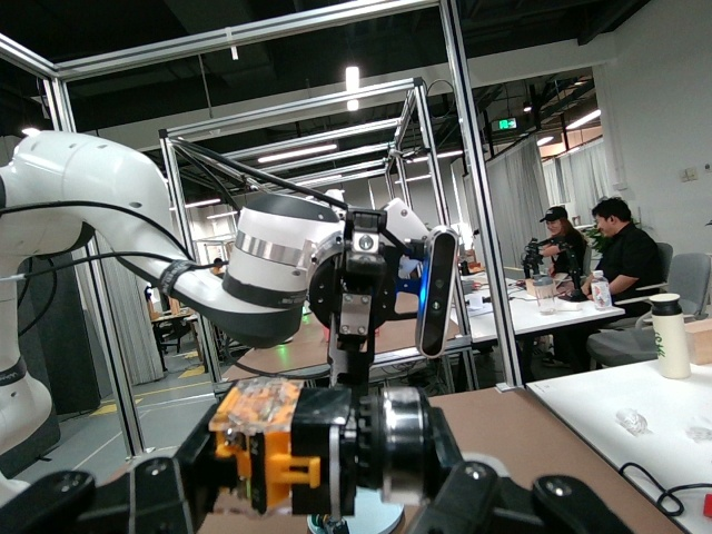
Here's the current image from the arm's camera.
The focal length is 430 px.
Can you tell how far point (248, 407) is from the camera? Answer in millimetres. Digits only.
130
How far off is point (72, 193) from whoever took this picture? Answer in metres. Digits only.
0.469
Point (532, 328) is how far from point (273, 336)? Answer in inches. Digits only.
70.6
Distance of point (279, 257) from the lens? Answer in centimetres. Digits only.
43.6
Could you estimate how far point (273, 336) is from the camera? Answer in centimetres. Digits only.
46.1
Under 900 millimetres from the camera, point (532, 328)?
No
